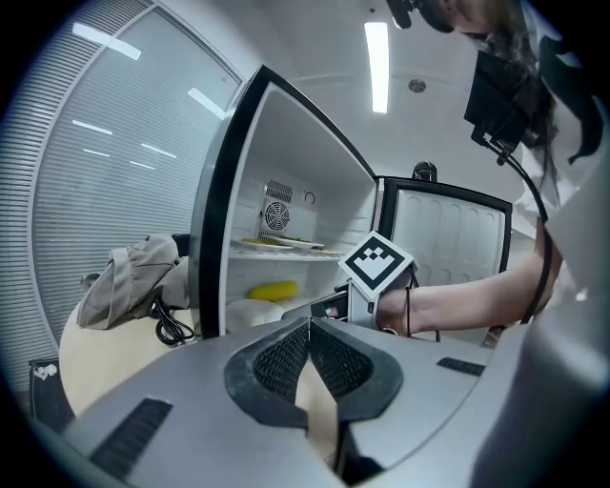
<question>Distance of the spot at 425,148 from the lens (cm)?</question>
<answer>190.5</answer>
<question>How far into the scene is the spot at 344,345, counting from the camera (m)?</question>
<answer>0.068</answer>
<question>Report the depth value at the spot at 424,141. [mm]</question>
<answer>1892</answer>
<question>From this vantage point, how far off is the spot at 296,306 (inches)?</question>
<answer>16.0</answer>
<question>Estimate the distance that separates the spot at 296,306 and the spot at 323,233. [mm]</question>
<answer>259</answer>
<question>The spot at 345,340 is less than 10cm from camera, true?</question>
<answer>Yes.</answer>
